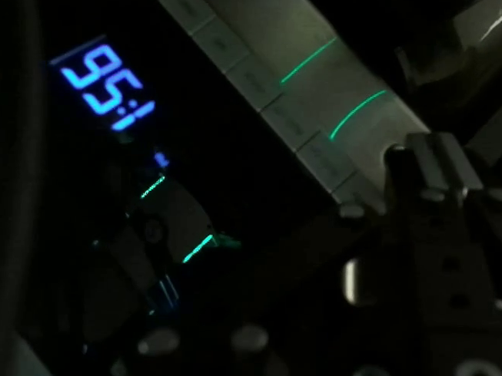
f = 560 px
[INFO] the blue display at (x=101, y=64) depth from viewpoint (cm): 16.3
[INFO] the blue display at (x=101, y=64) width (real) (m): 0.014
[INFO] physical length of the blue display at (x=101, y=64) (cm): 2.7
